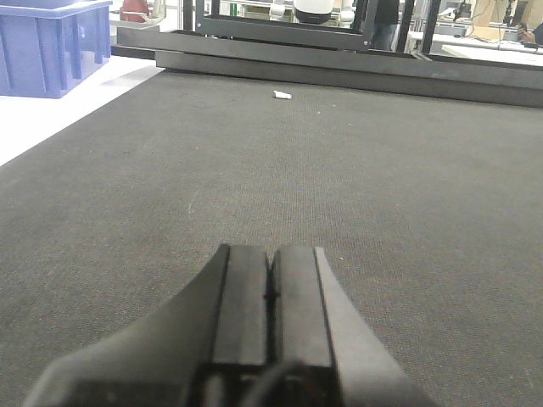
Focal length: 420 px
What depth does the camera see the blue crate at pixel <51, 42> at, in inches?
About 32.3 inches from the camera.
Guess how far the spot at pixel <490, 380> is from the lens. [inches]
Close to 10.1 inches.
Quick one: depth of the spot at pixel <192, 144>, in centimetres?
It's 58.4 centimetres away.
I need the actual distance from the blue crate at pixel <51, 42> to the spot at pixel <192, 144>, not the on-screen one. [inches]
roughly 17.6 inches
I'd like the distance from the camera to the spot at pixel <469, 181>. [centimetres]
54.4 centimetres, roughly.
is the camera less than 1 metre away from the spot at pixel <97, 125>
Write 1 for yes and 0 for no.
1
